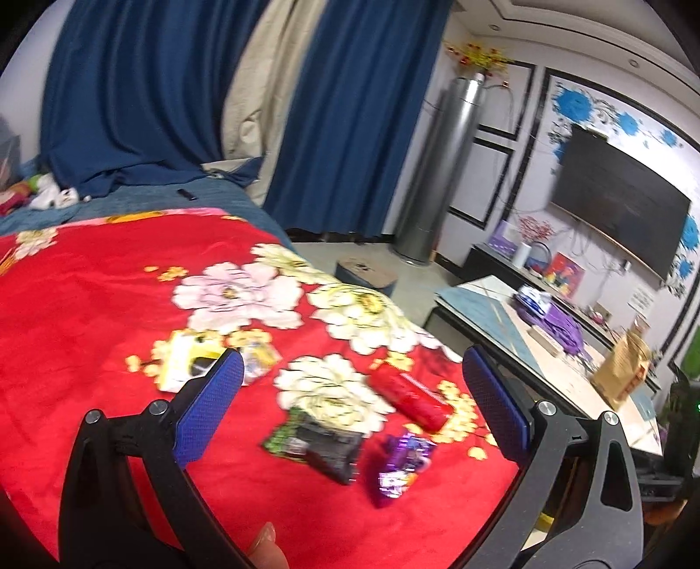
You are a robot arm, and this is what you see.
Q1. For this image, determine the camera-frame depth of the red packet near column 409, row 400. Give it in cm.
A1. 24.2cm.

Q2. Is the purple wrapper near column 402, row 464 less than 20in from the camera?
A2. Yes.

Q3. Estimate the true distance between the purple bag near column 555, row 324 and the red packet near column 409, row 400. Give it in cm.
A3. 103.9cm.

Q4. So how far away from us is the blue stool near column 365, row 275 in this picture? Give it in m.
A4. 1.331m.

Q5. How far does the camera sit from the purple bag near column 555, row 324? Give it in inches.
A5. 34.9in.

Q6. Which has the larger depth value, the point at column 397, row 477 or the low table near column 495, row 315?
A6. The low table near column 495, row 315.

